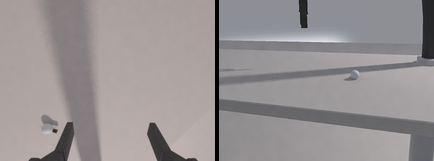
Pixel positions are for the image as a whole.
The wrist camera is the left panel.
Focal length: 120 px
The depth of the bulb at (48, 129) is 29 cm.
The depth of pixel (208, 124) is 121 cm.
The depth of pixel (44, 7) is 20 cm.
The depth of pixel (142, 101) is 29 cm.
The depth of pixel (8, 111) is 29 cm.
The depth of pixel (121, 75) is 26 cm.
